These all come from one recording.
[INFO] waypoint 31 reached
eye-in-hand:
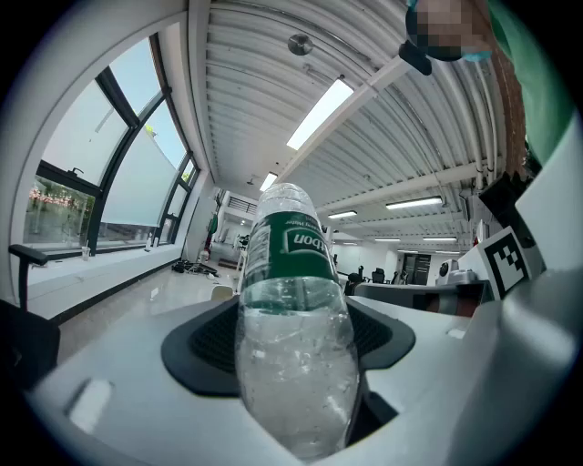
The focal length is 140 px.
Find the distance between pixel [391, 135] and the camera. approx. 141 cm
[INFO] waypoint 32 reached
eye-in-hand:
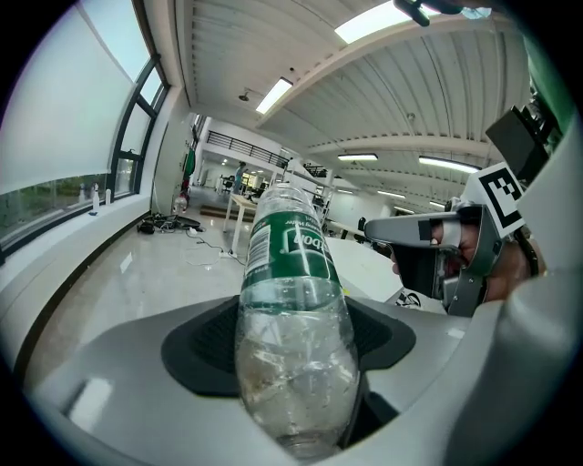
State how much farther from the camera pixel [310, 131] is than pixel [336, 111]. approx. 106 cm
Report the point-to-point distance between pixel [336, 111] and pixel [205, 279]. approx. 335 cm
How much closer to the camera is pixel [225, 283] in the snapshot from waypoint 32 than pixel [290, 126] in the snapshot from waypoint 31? 59 cm
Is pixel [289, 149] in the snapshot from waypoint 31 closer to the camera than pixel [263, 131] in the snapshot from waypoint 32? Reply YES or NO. YES
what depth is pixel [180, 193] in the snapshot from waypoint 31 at approx. 272 cm
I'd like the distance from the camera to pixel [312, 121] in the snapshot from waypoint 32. approx. 265 cm
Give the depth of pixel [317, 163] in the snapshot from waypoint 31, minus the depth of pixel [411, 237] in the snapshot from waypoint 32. 247 cm
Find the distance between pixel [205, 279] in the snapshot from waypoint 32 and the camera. approx. 115 cm
